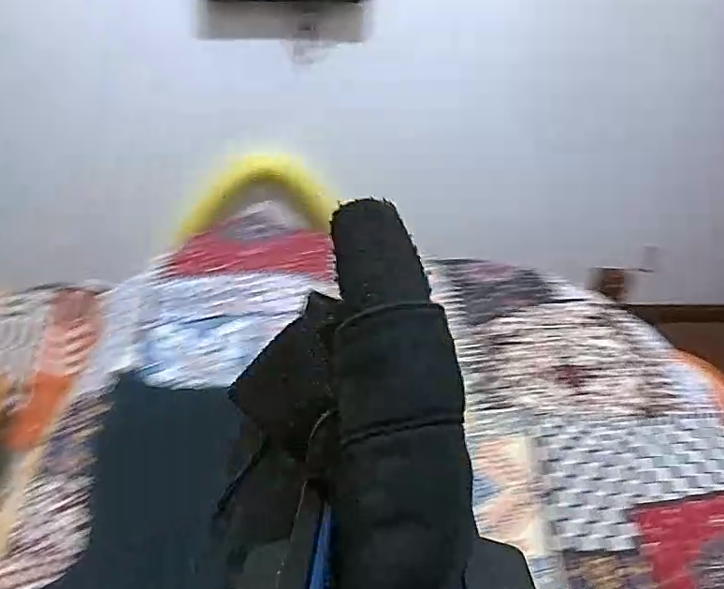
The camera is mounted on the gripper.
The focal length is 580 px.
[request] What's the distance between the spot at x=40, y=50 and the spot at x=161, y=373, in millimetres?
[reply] 1117 millimetres
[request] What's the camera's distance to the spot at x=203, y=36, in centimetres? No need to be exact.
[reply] 131 centimetres
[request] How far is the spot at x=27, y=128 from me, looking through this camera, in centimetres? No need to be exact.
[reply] 130 centimetres
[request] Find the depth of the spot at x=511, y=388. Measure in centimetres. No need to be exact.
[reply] 62 centimetres
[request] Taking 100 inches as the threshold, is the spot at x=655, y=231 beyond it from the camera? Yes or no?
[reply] No
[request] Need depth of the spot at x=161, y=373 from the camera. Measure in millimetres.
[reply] 629 millimetres
